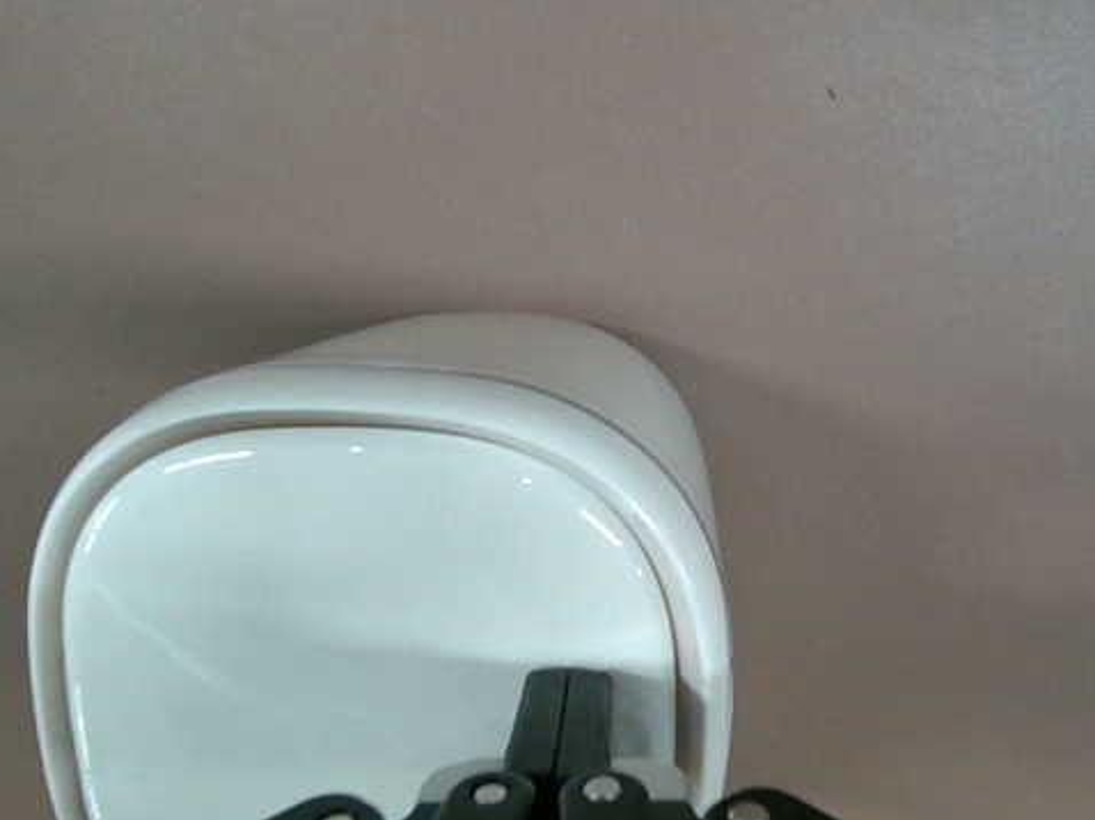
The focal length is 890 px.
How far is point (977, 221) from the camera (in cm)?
25.5
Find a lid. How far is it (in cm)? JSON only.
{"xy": [310, 612], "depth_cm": 14.5}
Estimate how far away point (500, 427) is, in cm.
13.9
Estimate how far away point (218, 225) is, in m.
0.27
